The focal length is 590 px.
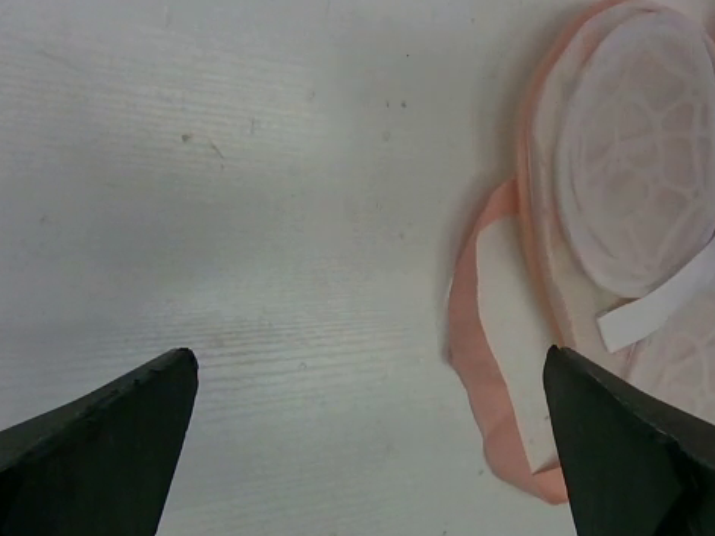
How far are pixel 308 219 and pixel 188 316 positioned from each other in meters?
0.061

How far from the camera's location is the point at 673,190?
0.330 m

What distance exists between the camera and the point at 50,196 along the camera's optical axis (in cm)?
20.8

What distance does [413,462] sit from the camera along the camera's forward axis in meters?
0.292

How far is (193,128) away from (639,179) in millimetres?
238

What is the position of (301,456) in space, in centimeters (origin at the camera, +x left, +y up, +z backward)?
(2.4, -8.3, -26.4)

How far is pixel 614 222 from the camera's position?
29.6 centimetres

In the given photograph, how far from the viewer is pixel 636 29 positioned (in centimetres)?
27.5

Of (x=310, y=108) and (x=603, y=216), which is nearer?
(x=310, y=108)

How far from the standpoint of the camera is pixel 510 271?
30.0cm

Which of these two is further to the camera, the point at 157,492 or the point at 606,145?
the point at 606,145

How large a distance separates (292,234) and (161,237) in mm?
50

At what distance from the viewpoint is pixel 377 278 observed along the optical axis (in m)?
0.267

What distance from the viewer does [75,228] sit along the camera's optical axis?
21.2cm

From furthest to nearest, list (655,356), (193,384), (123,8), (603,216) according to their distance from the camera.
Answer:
(655,356)
(603,216)
(123,8)
(193,384)

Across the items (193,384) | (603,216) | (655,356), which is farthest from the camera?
(655,356)

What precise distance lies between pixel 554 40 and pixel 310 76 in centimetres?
13.5

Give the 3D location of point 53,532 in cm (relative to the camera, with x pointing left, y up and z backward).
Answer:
(4.4, -3.8, -8.9)

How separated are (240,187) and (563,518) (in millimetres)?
274

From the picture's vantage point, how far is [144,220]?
0.727ft

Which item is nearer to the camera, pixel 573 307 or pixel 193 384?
pixel 193 384

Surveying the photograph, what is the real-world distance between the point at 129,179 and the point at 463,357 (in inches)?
6.80

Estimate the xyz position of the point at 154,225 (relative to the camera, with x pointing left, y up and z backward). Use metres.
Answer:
(0.074, 0.016, -0.223)
